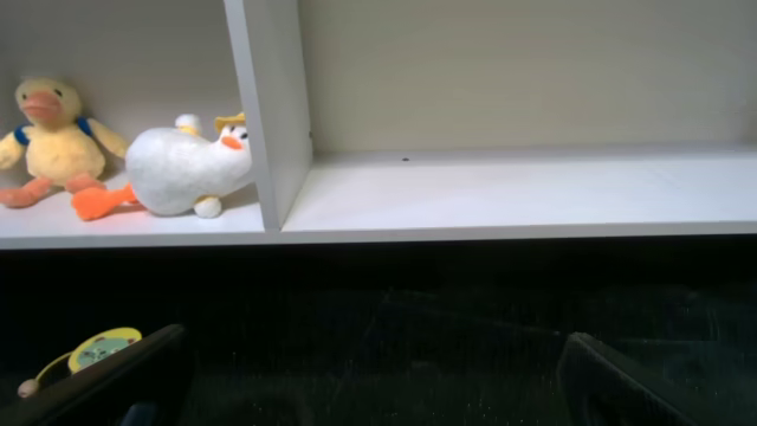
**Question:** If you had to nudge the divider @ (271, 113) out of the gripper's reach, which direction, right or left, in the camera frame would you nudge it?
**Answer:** left

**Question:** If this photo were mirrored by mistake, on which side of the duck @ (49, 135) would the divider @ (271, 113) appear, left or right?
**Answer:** left

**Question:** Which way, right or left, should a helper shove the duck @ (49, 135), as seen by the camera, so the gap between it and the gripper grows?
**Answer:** left

